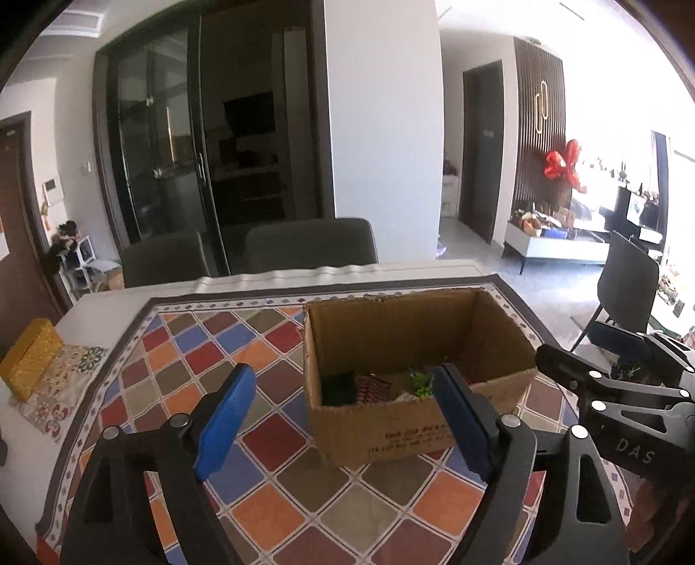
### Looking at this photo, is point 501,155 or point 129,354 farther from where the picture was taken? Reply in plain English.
Point 501,155 is farther.

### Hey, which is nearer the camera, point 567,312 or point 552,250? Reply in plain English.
The closer one is point 567,312.

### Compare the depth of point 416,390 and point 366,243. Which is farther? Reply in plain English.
That would be point 366,243.

